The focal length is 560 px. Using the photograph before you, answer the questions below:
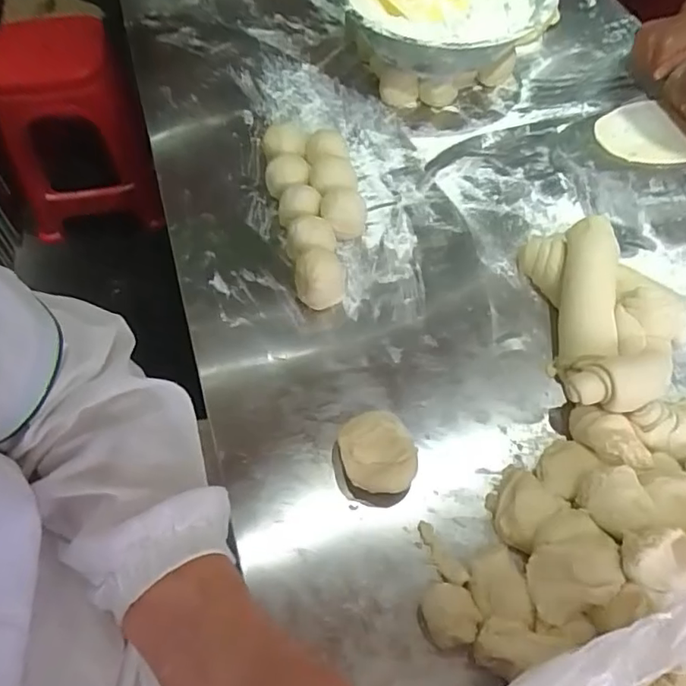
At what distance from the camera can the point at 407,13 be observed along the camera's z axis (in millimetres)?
816

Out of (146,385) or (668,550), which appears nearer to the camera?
(146,385)

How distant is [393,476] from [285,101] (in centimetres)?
58.5

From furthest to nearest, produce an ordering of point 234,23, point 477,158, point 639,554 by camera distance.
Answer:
1. point 234,23
2. point 477,158
3. point 639,554

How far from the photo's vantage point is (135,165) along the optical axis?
5.323 feet

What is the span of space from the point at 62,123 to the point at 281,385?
54.01 inches

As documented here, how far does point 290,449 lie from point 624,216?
0.503m

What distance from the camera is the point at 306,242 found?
0.591 m

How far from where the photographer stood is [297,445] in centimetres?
51.8

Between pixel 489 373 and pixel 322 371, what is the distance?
0.554ft

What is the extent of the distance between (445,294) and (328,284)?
134mm

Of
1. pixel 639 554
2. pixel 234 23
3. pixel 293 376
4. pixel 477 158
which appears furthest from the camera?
pixel 234 23

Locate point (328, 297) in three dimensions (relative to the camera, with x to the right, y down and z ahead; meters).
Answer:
(-0.015, -0.048, 0.589)

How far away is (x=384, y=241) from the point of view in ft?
2.162

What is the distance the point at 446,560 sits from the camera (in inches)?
18.26

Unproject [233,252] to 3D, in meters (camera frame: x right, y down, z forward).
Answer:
(-0.125, -0.103, 0.642)

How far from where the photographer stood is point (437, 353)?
22.59 inches

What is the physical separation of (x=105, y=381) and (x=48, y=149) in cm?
150.7

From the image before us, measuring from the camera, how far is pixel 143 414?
1.115 ft

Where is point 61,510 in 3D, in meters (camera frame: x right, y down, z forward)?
(-0.162, 0.096, 0.325)

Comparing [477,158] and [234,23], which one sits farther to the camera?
[234,23]

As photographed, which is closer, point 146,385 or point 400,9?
point 146,385

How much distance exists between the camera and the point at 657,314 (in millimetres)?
549
